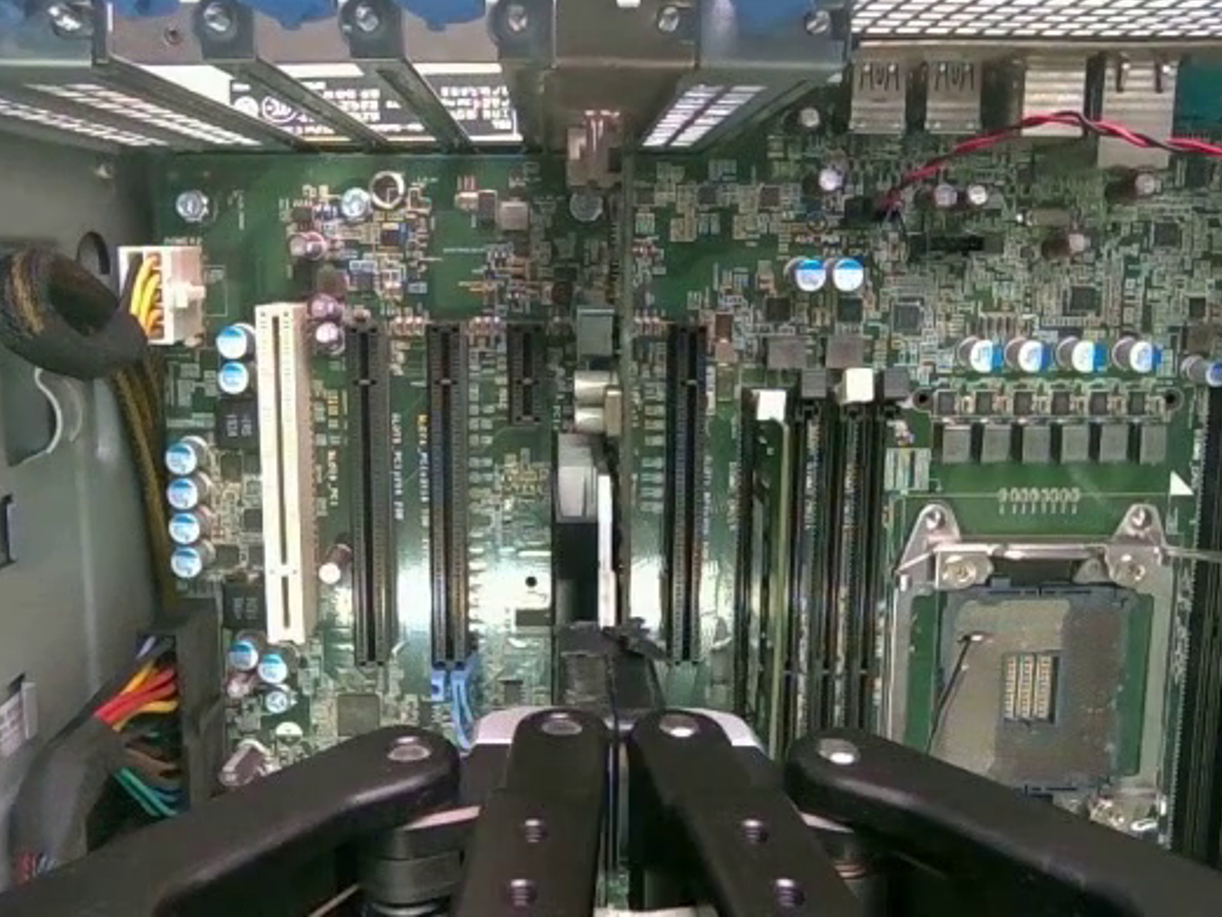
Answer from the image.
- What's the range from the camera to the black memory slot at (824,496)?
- about 9 in
